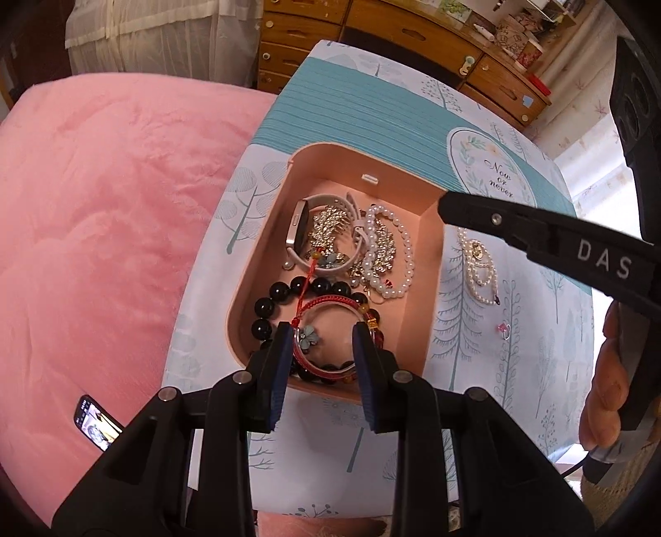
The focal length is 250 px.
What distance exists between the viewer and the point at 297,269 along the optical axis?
197 mm

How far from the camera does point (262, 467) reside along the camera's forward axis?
144 millimetres

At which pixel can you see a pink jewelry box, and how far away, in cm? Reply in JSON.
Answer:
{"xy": [265, 231], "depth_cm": 16.5}

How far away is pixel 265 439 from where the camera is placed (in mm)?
153

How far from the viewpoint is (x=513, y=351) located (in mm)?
219

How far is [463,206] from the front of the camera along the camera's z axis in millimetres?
112

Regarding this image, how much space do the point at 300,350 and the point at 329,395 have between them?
3.9 centimetres

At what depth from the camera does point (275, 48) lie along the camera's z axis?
809 millimetres

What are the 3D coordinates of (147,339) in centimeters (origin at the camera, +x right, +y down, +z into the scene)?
(-23.6, 10.6, 26.7)

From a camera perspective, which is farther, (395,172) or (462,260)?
(462,260)

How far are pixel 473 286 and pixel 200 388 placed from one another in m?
0.27

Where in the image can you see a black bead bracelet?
(273,295)

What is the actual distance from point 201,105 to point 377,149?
39.0 centimetres

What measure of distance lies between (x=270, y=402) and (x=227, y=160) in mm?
392

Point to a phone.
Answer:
(97, 421)

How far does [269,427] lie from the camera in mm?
64

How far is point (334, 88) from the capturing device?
0.974 feet

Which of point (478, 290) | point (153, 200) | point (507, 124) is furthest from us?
point (507, 124)

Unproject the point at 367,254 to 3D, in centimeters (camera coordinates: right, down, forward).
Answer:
(3.3, -0.4, 19.3)

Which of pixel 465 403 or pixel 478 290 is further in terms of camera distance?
pixel 478 290

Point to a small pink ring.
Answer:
(503, 329)

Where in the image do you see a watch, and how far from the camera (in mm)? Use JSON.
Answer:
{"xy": [298, 229], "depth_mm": 186}

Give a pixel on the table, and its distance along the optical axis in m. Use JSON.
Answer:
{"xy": [372, 108], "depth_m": 0.296}
